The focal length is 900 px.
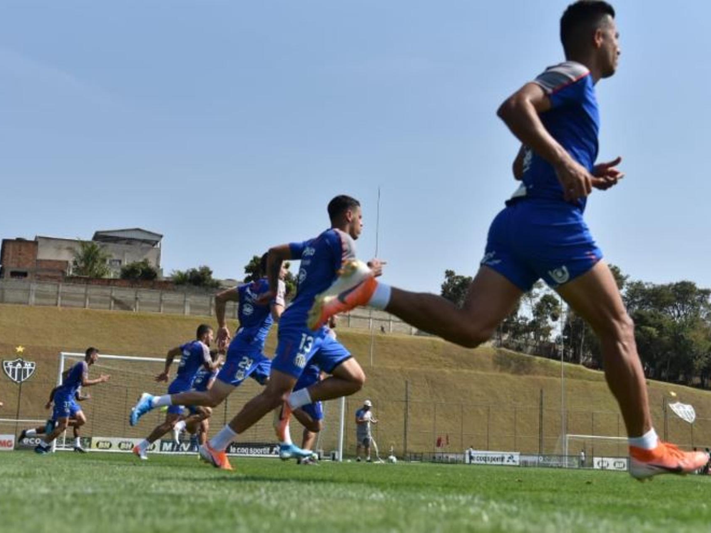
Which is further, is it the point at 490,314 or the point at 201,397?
the point at 201,397

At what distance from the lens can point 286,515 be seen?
326 cm

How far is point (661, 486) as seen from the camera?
805 centimetres

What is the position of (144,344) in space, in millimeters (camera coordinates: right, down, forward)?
(-14871, 5475, 63763)

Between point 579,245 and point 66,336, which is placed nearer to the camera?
point 579,245

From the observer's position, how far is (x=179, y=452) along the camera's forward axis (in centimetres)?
2400

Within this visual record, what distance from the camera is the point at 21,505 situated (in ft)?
11.3

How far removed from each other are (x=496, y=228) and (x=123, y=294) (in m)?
72.0

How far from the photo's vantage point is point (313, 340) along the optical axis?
757 centimetres

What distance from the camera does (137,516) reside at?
3118 mm

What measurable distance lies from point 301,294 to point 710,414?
7653 cm

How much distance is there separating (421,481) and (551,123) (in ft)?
10.8

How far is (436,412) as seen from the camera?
6131cm

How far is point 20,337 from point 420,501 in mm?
60499

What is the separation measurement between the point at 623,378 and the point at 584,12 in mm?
2086

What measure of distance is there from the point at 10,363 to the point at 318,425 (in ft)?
156

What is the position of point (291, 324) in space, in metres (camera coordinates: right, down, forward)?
(-0.54, 0.48, 7.56)

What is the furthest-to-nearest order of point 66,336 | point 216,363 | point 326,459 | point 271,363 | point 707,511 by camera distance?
point 66,336 → point 326,459 → point 216,363 → point 271,363 → point 707,511

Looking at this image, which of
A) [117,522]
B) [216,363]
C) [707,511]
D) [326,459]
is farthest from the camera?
[326,459]

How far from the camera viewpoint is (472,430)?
2407 inches

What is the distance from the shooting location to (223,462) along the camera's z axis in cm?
727

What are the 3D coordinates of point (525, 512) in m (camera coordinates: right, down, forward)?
(0.73, 1.05, 3.83)

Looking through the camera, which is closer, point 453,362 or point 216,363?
point 216,363
